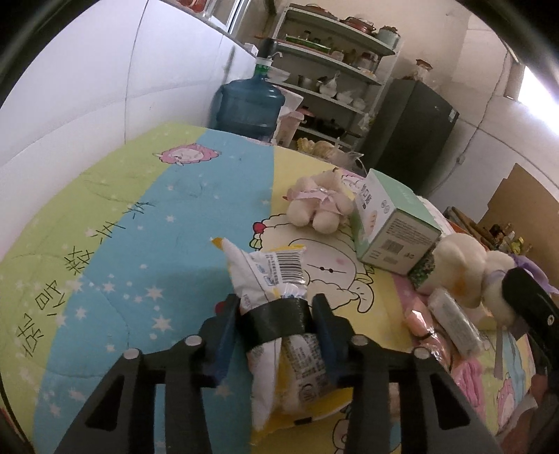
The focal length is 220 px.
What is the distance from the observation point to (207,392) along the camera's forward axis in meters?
0.088

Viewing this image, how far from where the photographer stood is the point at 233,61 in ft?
2.135

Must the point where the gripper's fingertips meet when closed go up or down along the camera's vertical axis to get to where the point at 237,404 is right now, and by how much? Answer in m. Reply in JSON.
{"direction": "down", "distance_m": 0.049}

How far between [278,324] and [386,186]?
0.169 meters

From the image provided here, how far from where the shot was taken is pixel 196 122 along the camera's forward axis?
593 mm

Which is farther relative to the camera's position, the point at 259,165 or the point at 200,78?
the point at 200,78

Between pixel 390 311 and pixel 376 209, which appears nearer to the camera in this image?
pixel 390 311

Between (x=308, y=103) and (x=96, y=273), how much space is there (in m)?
2.115

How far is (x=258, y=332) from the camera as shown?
95mm

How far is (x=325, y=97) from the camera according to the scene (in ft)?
4.800

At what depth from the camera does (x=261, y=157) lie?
1.007 feet

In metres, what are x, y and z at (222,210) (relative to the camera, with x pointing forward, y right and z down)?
(0.194, -0.051, -0.032)

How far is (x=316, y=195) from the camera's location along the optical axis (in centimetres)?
20.4

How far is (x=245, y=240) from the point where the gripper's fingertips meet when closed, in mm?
63

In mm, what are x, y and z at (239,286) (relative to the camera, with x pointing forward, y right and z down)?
(110, -20, 22)

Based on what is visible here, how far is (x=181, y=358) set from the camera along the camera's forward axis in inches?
2.54

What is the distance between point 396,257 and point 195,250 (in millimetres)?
180

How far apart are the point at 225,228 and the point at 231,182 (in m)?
0.080

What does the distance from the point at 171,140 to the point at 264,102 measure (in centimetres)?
59.0

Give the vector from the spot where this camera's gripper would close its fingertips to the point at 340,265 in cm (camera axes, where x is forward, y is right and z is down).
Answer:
(5.4, 5.6, -1.5)

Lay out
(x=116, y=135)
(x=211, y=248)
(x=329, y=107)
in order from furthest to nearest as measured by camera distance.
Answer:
(x=329, y=107), (x=116, y=135), (x=211, y=248)

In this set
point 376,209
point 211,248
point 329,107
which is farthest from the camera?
point 329,107

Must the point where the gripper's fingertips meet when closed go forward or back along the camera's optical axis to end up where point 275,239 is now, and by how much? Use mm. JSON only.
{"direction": "forward", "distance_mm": 54}

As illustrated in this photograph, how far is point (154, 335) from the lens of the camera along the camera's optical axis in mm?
100

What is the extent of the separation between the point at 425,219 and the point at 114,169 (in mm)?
343

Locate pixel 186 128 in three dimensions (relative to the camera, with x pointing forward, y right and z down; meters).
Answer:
(0.335, -0.172, -0.218)
